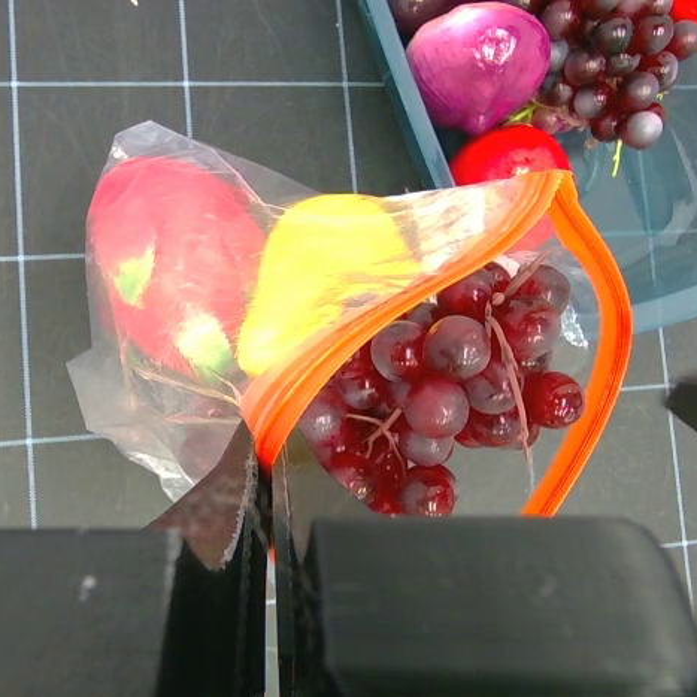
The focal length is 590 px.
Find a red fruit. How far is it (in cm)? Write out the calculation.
Position in the image: (178, 242)
Endpoints: (143, 349), (193, 167)
Size in the image = √((193 - 143)² + (349 - 167)²) = 189 px
Real size ≈ 9.3 cm
Distance = focal length × real size / size in the image = 590 × 9.3 / 189 = 29.0 cm
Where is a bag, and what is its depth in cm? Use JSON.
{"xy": [238, 282], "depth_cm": 26.6}
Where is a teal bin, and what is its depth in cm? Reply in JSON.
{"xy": [678, 212], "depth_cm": 41.6}
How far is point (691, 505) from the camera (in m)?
0.401
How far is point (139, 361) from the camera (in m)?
0.288
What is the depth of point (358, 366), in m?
0.200
